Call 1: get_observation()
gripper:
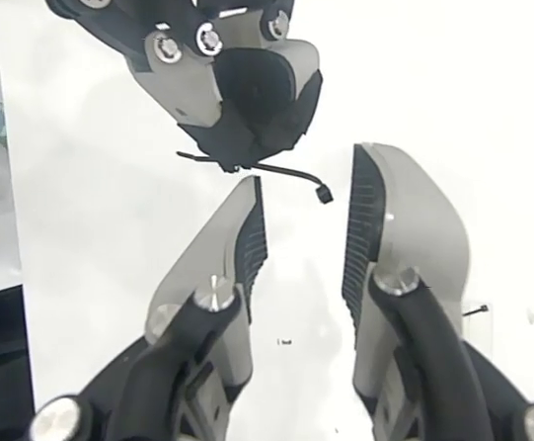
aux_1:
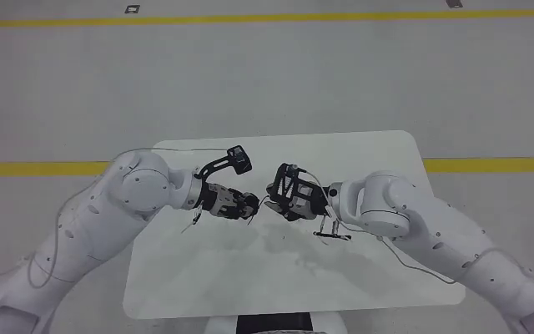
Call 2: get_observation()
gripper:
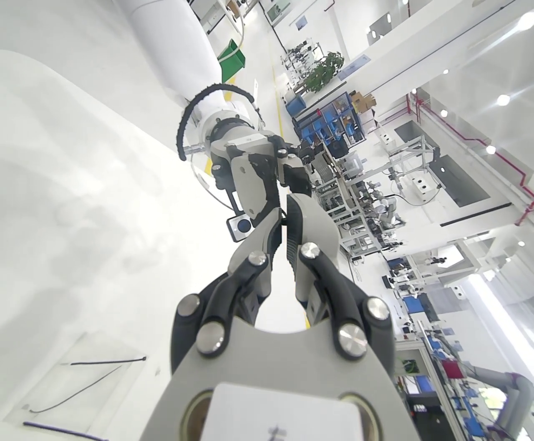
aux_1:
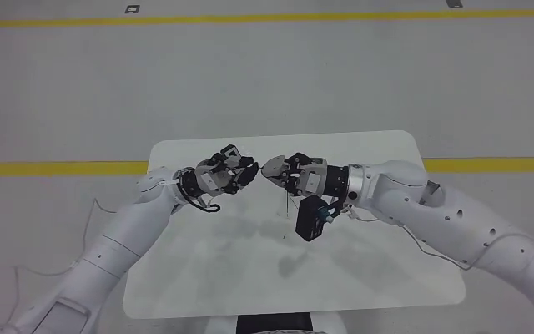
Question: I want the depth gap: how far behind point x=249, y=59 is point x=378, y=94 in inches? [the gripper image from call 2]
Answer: approximately 33.2 inches

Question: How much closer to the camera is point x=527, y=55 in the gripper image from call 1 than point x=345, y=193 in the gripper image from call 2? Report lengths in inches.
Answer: 147.0 inches

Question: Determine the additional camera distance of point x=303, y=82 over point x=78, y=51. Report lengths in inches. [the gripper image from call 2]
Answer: approximately 167.4 inches

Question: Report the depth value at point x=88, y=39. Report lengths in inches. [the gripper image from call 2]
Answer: approximately 48.9 inches

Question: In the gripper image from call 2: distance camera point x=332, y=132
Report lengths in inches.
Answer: approximately 205.4 inches

